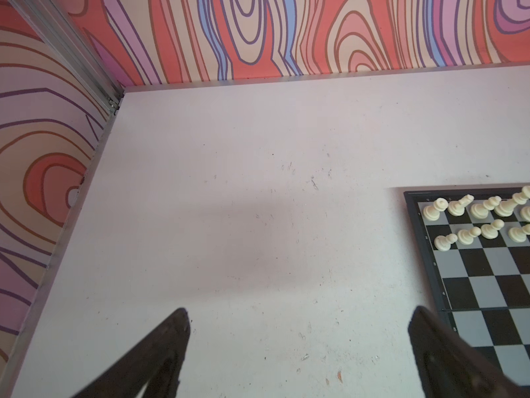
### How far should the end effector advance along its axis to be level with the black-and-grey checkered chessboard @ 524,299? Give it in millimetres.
90

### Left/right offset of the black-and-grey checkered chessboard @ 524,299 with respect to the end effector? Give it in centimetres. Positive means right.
22.7

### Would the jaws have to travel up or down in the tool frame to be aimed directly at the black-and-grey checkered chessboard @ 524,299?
down

